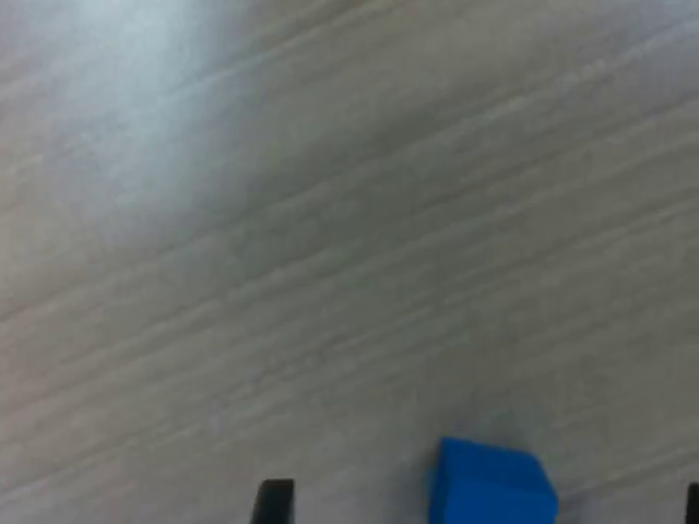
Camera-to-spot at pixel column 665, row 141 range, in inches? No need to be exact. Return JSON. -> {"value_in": 7}
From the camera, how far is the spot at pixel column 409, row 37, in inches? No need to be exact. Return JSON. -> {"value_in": 7}
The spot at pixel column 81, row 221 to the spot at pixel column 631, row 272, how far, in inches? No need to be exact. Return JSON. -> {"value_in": 6}
